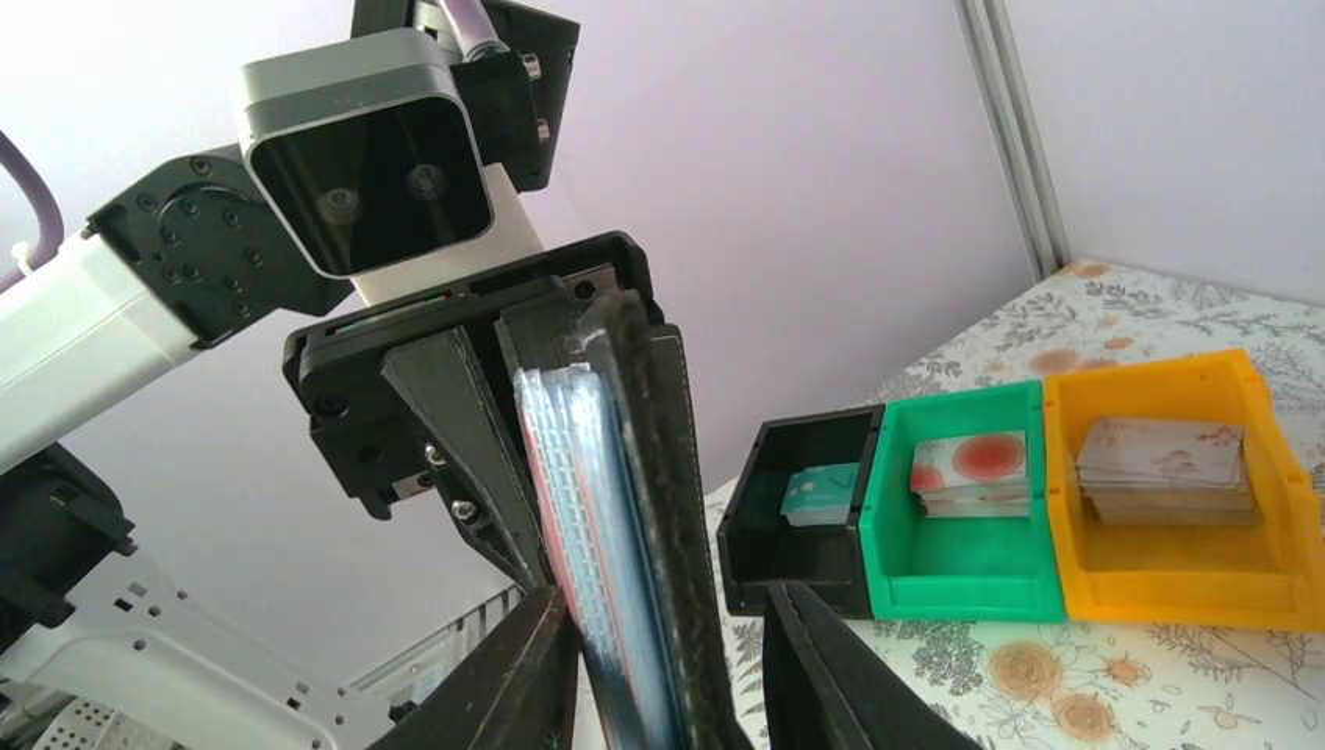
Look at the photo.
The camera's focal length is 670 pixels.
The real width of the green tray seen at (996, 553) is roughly 12 centimetres.
